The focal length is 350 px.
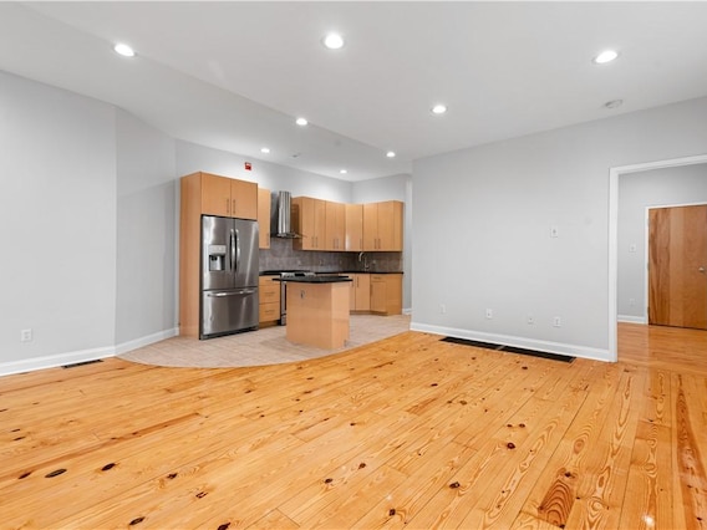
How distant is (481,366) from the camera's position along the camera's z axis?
3.78 m

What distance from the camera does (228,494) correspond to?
67.0 inches

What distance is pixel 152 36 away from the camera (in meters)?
2.64

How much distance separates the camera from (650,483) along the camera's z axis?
1764 millimetres

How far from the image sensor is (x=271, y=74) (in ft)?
10.3

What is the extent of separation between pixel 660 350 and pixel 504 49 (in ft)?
14.1

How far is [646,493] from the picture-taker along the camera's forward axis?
169 centimetres

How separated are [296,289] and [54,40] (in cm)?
335

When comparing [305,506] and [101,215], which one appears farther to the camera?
[101,215]

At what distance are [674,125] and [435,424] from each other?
395 cm

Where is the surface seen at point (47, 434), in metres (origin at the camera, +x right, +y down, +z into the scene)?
(-2.00, 1.11, 2.32)

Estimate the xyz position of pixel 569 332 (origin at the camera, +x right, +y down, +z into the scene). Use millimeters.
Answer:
(2641, 828, 4243)

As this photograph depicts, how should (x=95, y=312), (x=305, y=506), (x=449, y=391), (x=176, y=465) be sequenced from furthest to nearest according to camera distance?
(x=95, y=312) > (x=449, y=391) > (x=176, y=465) > (x=305, y=506)

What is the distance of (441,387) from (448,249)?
2612 millimetres

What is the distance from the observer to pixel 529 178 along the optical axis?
4540 millimetres

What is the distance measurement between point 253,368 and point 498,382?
2.46 meters

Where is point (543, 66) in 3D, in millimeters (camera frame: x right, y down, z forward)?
(1608, -1680, 2941)

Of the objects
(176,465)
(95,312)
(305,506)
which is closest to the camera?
(305,506)

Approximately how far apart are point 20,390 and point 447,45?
4.57 m

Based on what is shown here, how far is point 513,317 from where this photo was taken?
15.4 feet

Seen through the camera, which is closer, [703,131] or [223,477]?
[223,477]

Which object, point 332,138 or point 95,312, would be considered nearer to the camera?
point 95,312

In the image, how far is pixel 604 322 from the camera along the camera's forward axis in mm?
4001
